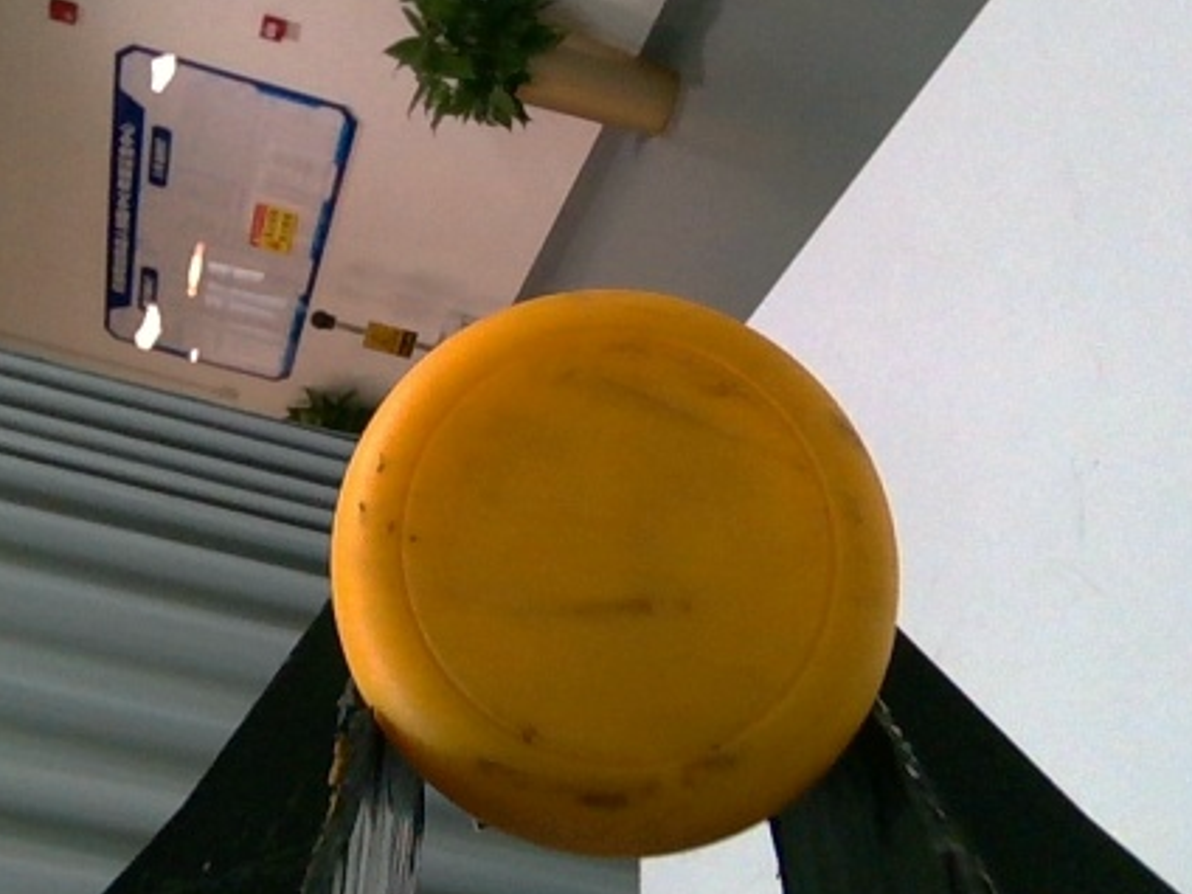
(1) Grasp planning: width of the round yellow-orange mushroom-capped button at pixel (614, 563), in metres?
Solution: 0.038m
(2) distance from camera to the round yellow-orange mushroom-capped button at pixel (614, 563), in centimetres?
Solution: 7.3cm
